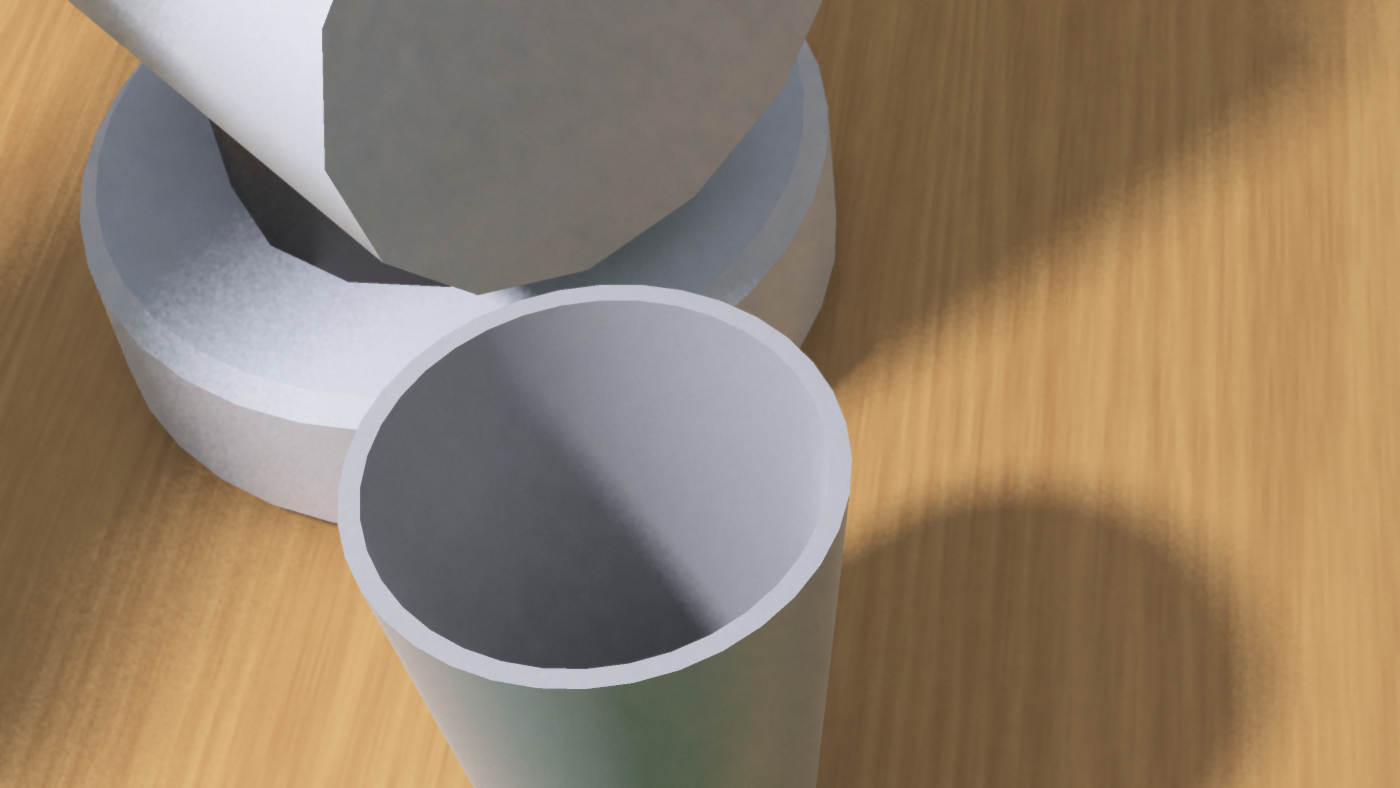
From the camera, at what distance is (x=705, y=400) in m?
0.362

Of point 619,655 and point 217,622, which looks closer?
point 619,655

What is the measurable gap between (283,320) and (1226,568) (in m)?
0.164

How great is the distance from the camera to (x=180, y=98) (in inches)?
18.37

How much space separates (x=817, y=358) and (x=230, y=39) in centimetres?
13.7

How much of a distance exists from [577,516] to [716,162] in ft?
0.235

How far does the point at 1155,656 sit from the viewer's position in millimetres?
407

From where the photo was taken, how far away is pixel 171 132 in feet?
1.512

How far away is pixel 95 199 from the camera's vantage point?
0.451 metres

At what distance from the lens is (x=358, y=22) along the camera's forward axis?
0.345 meters

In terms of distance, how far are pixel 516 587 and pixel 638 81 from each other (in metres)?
0.081

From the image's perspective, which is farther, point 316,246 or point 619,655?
point 316,246

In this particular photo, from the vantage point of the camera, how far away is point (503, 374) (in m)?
0.359

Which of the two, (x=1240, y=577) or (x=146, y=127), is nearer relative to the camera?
(x=1240, y=577)

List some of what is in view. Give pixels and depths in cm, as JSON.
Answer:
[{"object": "cup", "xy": [608, 541], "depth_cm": 38.6}]

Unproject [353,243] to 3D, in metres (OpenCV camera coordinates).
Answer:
(-0.058, -0.025, 0.423)

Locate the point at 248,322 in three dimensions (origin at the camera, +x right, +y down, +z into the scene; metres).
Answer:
(-0.077, -0.012, 0.427)

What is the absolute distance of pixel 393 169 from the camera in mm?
366
